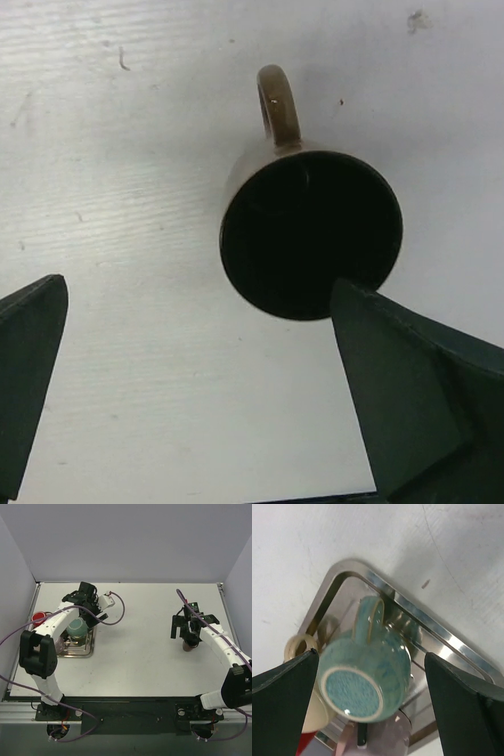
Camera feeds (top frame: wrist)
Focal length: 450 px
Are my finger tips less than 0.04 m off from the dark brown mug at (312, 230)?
No.
